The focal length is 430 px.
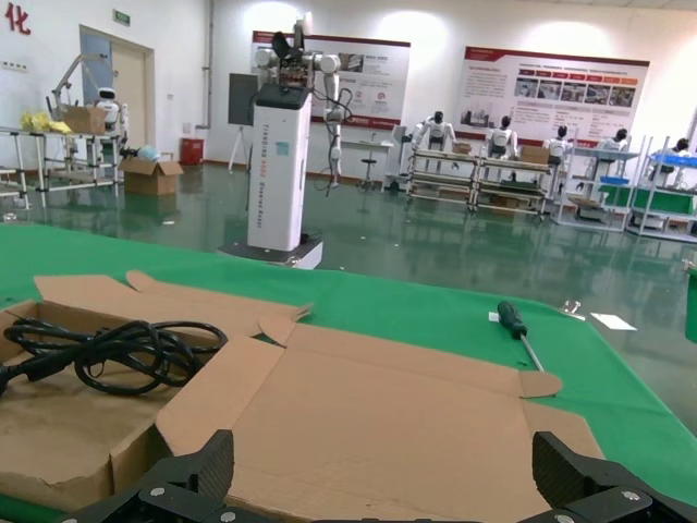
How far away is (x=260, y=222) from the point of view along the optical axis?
2.585 metres

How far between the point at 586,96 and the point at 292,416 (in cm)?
739.5

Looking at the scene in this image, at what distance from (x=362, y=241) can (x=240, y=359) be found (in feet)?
12.334

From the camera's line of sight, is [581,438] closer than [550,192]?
Yes

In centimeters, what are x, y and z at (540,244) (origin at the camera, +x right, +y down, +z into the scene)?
(212.8, -21.9, 476.9)

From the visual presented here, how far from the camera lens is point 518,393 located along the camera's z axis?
399 mm

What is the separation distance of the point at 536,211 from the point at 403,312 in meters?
6.052

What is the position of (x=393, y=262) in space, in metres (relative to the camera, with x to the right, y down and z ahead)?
(0.366, -0.018, 3.662)

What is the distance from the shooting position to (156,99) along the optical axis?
649.9cm

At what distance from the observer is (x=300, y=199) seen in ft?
8.600

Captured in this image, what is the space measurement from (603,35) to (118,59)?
272.42 inches

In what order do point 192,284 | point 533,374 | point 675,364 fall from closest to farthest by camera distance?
1. point 533,374
2. point 192,284
3. point 675,364

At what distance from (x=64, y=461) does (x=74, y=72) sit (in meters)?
6.592

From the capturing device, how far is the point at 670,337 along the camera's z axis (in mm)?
2787

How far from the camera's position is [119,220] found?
12.807 feet

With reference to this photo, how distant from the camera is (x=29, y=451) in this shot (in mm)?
332

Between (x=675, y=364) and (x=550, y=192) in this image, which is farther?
(x=550, y=192)

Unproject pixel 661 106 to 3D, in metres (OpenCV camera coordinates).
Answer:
(4.519, -2.297, 6.133)

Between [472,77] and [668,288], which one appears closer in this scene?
[668,288]

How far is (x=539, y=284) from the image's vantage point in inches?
138.42

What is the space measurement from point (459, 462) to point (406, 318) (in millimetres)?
356

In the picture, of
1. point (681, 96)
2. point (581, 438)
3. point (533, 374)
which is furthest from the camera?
point (681, 96)

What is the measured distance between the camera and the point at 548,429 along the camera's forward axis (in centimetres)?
35.4
